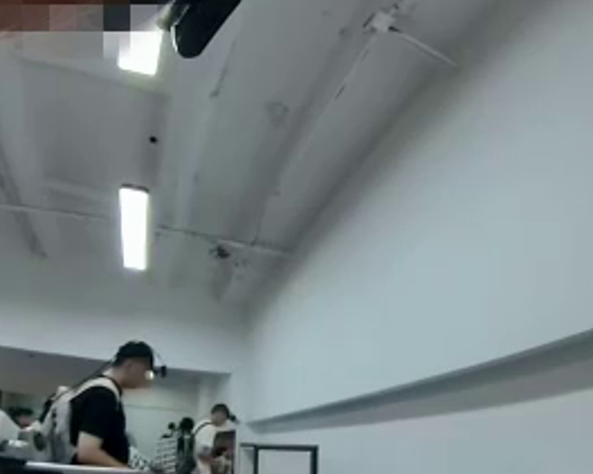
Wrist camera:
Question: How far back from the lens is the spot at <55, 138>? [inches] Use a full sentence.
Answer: Looking through the camera, the spot at <55, 138> is about 104 inches away.

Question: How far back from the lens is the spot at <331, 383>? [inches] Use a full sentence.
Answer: Looking through the camera, the spot at <331, 383> is about 82 inches away.

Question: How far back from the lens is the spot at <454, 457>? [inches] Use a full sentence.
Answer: Looking through the camera, the spot at <454, 457> is about 46 inches away.

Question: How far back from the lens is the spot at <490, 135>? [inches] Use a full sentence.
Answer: Looking through the camera, the spot at <490, 135> is about 54 inches away.

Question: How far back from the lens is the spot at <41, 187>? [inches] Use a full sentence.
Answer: Looking through the camera, the spot at <41, 187> is about 119 inches away.

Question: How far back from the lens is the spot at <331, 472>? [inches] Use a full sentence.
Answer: Looking through the camera, the spot at <331, 472> is about 80 inches away.

